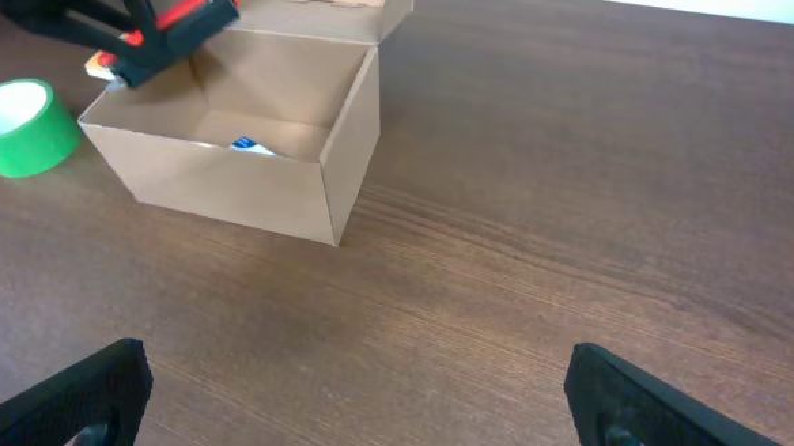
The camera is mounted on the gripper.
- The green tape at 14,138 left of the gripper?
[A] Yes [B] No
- [A]
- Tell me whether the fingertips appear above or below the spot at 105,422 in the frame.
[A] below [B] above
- [B]
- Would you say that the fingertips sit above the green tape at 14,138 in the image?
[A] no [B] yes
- [A]
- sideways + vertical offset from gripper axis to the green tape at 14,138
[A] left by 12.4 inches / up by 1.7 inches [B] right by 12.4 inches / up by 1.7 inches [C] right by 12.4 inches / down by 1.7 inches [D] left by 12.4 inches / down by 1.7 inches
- [D]
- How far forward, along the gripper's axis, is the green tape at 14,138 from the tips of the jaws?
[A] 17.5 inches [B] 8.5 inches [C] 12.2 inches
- [C]
